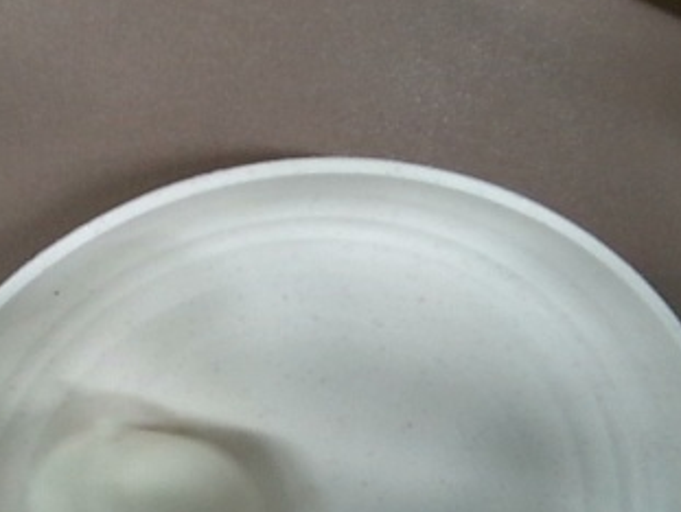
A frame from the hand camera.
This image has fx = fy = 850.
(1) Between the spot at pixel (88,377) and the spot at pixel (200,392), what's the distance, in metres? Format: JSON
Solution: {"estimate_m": 0.025}
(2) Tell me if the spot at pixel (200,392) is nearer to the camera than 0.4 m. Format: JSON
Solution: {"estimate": true}
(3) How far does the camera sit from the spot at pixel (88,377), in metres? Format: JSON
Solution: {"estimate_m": 0.181}
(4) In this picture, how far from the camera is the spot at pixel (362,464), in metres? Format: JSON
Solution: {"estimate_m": 0.201}
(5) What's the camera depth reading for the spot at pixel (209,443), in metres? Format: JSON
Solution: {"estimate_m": 0.194}
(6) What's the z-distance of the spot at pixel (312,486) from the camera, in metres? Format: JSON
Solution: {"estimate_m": 0.200}
